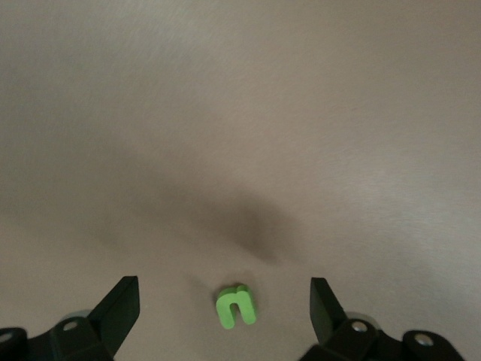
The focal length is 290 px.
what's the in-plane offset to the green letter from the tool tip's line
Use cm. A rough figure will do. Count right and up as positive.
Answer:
+1, -1
